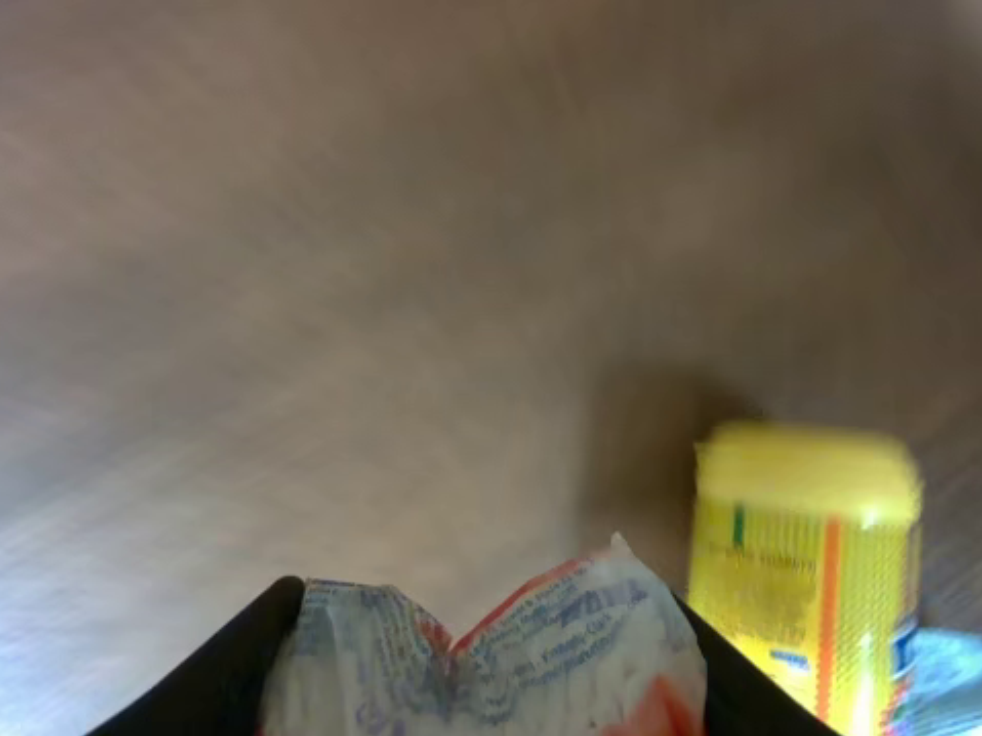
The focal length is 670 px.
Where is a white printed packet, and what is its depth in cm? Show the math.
Position in the image: (577, 665)
Edges: (290, 636), (693, 636)
Size in pixels = 693 − 290 = 403 px
Physical size ≈ 4.5 cm
Depth = focal length × physical size ÷ size in pixels = 670 × 4.5 ÷ 403 = 7.5 cm
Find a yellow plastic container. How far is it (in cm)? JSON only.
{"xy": [810, 491], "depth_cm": 16.9}
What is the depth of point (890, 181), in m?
0.238
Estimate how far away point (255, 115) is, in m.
0.207
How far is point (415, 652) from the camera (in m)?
0.075
